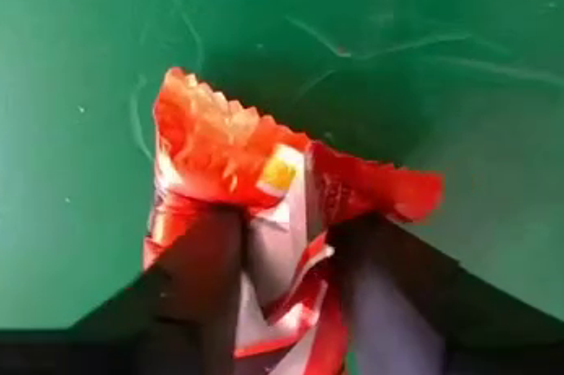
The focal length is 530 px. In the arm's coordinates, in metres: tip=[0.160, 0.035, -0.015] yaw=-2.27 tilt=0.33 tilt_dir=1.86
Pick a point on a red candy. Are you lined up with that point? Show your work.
Red candy: at (262, 198)
Spot straight below the gripper: (290, 221)
Error right in the image ≈ -0.004 m
Error up in the image ≈ 0.017 m
Image right, in the arm's axes = (cos(yaw), sin(yaw)) = (cos(-2.27), sin(-2.27)) = (-0.644, -0.765)
Image up, in the arm's axes = (-sin(yaw), cos(yaw)) = (0.765, -0.644)
Move = error right * image right + error up * image up = -0.004 * (-0.644, -0.765) + 0.017 * (0.765, -0.644) = (0.016, -0.008) m
Target = tip + move = (0.160, 0.035) + (0.016, -0.008) = (0.176, 0.027) m
Length of the move = sqrt(0.016^2 + (-0.008)^2) = 0.018 m
Lined up (within 0.02 m)? 0.018 < 0.02, so yes
